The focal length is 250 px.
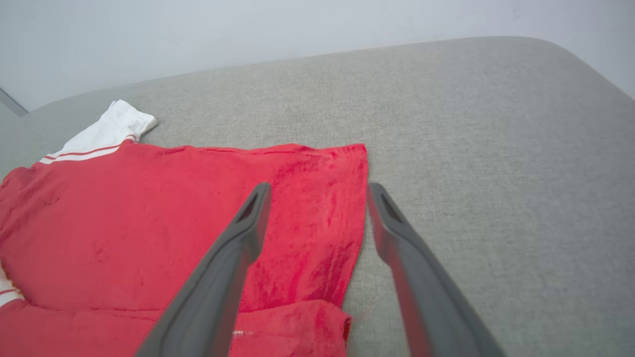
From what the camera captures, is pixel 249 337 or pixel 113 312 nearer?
pixel 249 337

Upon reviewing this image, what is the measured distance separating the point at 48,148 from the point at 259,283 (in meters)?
0.421

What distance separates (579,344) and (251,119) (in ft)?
1.105

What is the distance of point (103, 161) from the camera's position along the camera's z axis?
0.951 feet

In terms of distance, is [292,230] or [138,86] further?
[138,86]

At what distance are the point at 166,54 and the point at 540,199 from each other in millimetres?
768

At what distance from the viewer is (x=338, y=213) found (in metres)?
0.198

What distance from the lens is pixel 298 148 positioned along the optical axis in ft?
0.817

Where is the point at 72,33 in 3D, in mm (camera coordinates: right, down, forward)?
(-623, -364, 579)

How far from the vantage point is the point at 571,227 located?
0.166m

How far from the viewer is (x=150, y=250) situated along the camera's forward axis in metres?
0.204

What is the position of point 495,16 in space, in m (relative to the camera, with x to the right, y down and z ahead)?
(0.367, -0.328, 0.478)

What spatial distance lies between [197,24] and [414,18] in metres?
0.480

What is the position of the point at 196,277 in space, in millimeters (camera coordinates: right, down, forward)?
(-31, 27, 63)

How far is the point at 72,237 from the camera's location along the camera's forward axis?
0.226 metres

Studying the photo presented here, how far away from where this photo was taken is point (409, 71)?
32.5 cm

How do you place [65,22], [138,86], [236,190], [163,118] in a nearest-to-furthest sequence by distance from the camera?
1. [236,190]
2. [163,118]
3. [138,86]
4. [65,22]

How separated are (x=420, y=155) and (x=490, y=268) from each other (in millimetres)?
105

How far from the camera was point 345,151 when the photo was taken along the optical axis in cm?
23.6

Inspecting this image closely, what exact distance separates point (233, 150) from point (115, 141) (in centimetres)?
18.5

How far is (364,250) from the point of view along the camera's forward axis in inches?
7.06

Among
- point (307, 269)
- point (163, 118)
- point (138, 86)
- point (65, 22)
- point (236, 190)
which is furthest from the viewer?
point (65, 22)

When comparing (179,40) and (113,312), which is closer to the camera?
(113,312)
